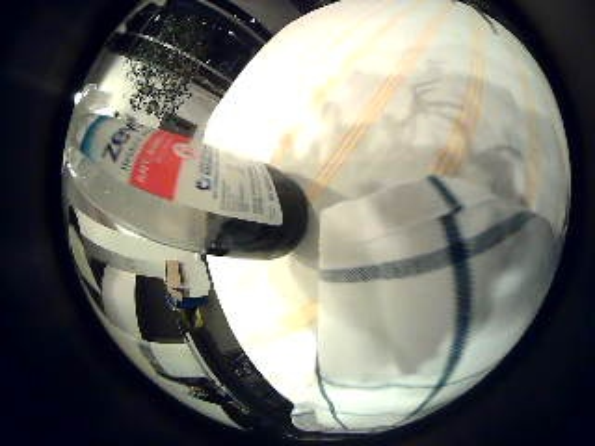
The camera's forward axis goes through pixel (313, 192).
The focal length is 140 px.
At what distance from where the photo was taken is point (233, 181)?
6.3cm

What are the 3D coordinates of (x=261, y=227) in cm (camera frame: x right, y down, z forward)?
(-2.9, 2.4, 6.8)

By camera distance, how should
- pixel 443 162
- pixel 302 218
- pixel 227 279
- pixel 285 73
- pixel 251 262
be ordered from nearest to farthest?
1. pixel 443 162
2. pixel 302 218
3. pixel 251 262
4. pixel 227 279
5. pixel 285 73

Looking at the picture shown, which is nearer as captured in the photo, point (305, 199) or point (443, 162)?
point (443, 162)

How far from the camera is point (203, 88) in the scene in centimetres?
185.1

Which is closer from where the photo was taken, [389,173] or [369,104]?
[389,173]

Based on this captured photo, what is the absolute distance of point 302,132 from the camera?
140 millimetres

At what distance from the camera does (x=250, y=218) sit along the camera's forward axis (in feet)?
0.21

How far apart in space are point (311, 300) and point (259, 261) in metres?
0.07

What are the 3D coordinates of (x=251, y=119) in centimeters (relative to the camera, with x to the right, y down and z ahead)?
(-12.1, -11.7, 23.6)

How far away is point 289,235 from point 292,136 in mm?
103

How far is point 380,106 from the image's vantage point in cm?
9.7

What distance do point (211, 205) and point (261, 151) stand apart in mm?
140

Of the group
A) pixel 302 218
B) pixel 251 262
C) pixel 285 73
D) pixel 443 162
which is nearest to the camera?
pixel 443 162

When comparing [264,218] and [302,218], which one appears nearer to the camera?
[264,218]

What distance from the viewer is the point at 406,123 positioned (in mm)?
82

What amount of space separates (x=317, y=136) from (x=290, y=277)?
0.407ft

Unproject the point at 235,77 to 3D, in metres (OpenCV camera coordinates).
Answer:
(-1.713, -2.205, 2.228)

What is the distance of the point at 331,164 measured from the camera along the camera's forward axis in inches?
4.25

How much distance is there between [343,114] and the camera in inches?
4.57

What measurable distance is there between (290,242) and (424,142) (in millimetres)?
108

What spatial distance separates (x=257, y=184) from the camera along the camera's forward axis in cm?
7.3

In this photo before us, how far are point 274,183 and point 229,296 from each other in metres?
0.19
